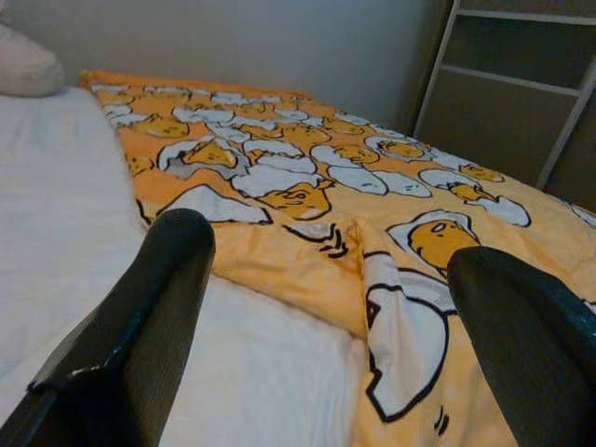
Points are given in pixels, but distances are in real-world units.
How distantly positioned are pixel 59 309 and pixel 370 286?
0.286 metres

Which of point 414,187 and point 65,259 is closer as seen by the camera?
point 65,259

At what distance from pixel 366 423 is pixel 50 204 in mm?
463

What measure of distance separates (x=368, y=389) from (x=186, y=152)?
0.540 m

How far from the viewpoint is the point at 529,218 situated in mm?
683

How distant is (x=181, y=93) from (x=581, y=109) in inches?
50.78

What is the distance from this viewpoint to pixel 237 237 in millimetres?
455

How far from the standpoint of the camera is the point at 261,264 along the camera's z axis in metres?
0.416

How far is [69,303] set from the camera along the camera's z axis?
34.8 cm

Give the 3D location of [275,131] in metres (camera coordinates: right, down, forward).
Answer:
(-0.059, -0.225, 0.915)

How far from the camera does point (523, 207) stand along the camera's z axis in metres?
0.728

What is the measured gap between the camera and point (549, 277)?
0.255 ft

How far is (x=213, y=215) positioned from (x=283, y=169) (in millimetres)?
233

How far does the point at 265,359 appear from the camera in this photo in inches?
12.92

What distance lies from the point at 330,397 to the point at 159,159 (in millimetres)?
502

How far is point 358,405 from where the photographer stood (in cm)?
29.7

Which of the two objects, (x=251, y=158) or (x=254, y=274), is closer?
(x=254, y=274)

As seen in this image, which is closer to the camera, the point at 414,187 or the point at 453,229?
the point at 453,229

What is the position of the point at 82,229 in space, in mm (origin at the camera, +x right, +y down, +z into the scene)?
(-260, 5, 452)

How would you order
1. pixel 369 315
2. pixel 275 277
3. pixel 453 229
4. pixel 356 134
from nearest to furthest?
pixel 369 315 → pixel 275 277 → pixel 453 229 → pixel 356 134

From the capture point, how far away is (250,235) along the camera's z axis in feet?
1.510

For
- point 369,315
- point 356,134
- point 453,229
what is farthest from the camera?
point 356,134

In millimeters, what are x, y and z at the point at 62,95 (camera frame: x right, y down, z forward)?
(-579, -317, 921)
